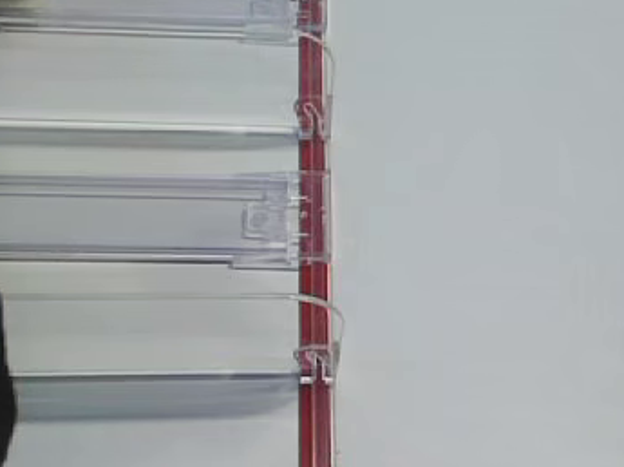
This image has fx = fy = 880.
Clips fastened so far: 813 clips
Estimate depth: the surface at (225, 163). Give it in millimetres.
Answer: 350 mm.
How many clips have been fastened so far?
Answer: 813 clips
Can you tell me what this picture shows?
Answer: Clear plastic strips and fittings run sideways from a red vertical strip, against a plain pale grey surface.
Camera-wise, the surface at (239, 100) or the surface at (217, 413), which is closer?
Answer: The surface at (217, 413).
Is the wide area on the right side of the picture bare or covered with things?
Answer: It is bare, with just a plain pale surface showing.
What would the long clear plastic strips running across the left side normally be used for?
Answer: Probably holding labels or price tags
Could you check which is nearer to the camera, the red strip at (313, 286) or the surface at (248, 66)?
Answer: The red strip at (313, 286).
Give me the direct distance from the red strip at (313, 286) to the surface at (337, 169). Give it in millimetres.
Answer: 54 mm.
